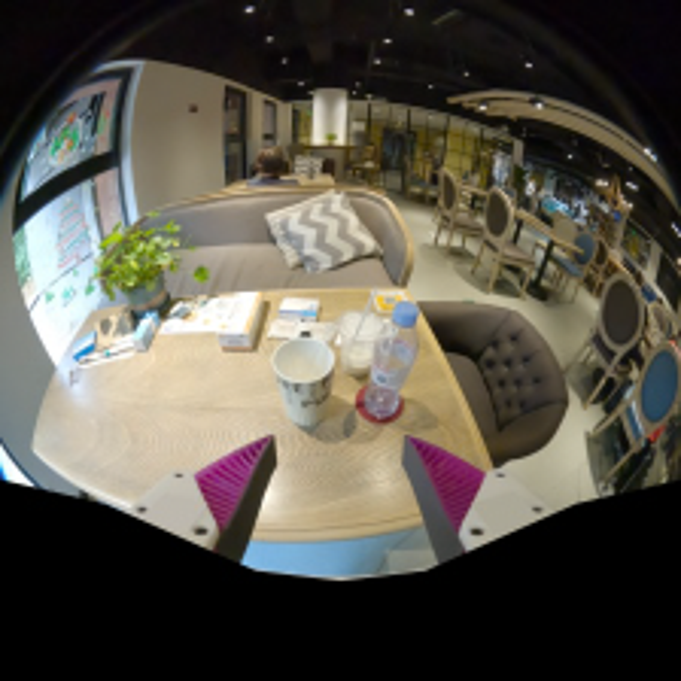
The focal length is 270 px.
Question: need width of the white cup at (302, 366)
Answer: 2.8 inches.

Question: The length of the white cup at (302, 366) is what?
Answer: 5.4 inches.

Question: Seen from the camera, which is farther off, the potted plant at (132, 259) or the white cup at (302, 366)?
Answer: The potted plant.

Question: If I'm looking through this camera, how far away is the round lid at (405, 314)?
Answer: 11.9 inches.

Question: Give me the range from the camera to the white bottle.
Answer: 13.0 inches.

